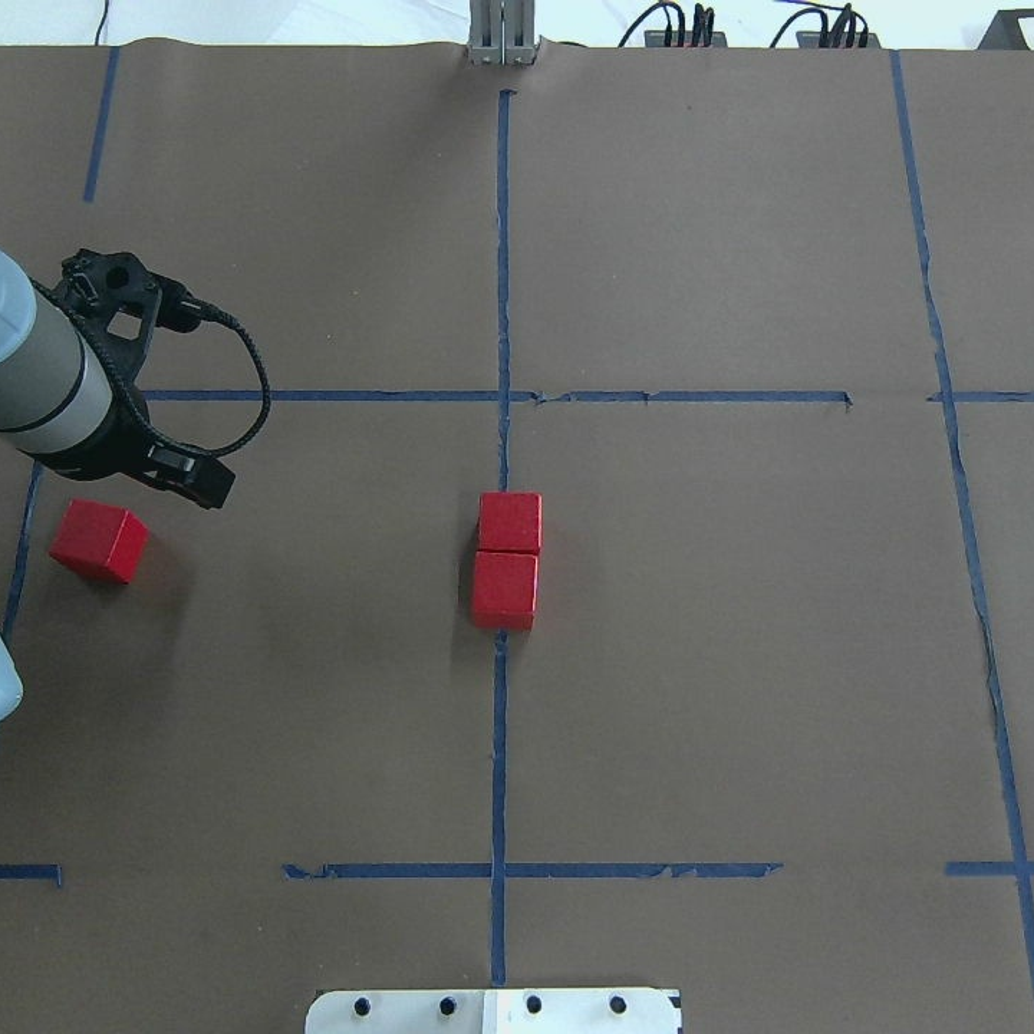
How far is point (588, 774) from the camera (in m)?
0.783
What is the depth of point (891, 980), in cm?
73.4
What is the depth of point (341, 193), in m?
0.978
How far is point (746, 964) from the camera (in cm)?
73.5
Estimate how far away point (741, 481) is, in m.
0.869
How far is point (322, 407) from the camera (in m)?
0.896
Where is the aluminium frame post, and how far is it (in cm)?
(500, 32), 99.2 cm
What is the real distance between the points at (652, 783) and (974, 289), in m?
0.551
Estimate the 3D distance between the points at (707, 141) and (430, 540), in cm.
49.6
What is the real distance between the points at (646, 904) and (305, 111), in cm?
81.0
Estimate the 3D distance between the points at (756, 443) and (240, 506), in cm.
45.2
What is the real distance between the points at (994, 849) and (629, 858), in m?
0.278
